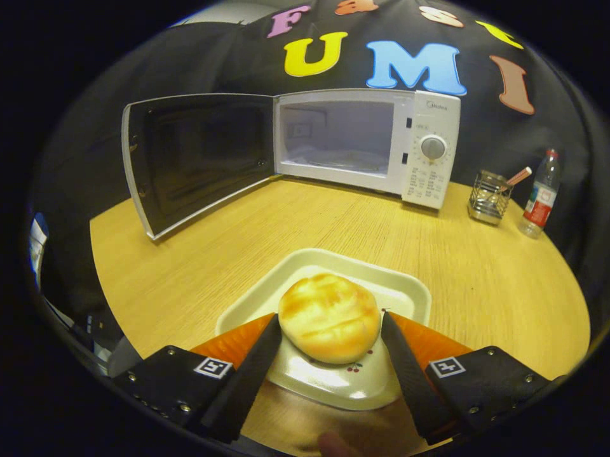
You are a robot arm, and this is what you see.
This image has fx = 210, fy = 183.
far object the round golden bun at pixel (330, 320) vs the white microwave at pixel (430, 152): white microwave
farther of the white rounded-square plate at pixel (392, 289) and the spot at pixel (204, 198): spot at pixel (204, 198)
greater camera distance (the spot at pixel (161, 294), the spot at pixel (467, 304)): spot at pixel (161, 294)
